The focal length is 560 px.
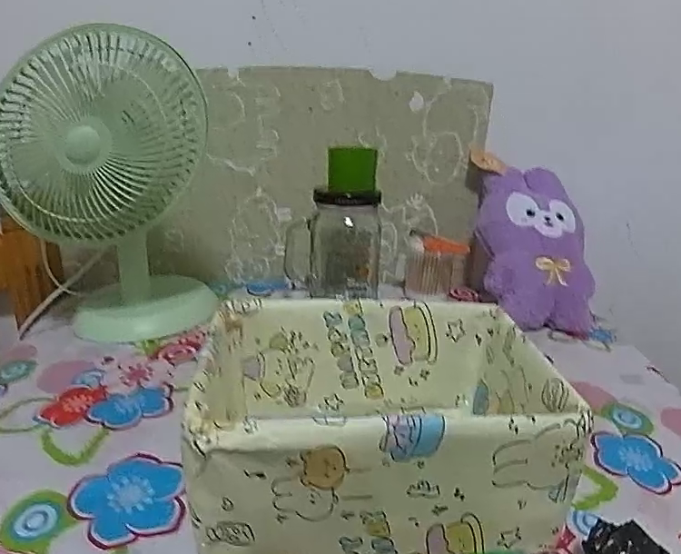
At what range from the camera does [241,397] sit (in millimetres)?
363

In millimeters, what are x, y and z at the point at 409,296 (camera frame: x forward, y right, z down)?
(695, 85, 24)

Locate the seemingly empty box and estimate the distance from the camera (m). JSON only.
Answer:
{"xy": [386, 475], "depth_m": 0.240}

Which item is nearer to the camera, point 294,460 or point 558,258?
point 294,460

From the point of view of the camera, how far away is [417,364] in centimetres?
38.7

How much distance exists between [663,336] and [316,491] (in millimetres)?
774

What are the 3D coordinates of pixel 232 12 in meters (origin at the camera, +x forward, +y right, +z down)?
(0.642, -0.132, -0.343)

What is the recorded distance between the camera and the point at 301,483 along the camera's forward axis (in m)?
0.236

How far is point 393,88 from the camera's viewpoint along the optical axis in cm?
68.4

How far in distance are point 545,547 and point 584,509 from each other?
0.065 m

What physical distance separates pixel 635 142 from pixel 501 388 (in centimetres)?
55.4

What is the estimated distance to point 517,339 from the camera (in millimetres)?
340

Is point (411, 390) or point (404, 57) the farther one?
point (404, 57)

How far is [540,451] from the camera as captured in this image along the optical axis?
9.65 inches

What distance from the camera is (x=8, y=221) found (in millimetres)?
647

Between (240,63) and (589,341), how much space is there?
0.535m

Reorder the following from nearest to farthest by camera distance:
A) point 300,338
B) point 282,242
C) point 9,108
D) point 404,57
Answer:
point 300,338
point 9,108
point 404,57
point 282,242

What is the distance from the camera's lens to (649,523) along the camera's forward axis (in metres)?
0.300
